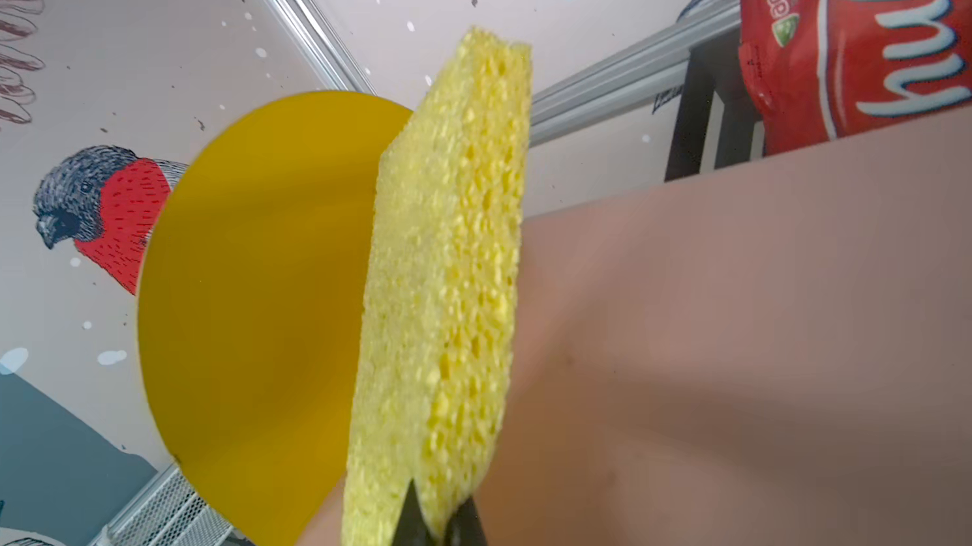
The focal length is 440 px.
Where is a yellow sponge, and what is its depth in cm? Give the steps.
Pixel: (438, 302)
Endpoints: (419, 500), (467, 35)
Apparent span = √((467 - 419)² + (500 - 35)²) = 467 px
True span ≈ 8.7 cm
Depth = focal length × true span / apparent span = 440 × 8.7 / 467 = 8.2 cm
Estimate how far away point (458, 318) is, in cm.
8.3
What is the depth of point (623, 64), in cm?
35.1
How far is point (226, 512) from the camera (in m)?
0.168
